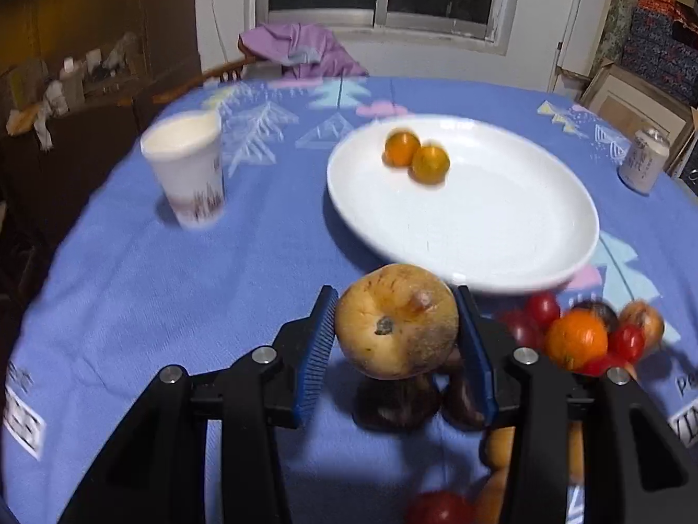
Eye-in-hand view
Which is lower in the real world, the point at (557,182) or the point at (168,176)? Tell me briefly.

It's the point at (557,182).

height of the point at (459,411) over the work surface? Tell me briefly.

It's 1.8 centimeters up.

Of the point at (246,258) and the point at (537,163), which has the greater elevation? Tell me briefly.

The point at (537,163) is higher.

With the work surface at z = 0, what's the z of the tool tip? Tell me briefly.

I'd estimate 7.5 centimeters.

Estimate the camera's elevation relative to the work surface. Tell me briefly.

The camera is at 18.6 centimeters.

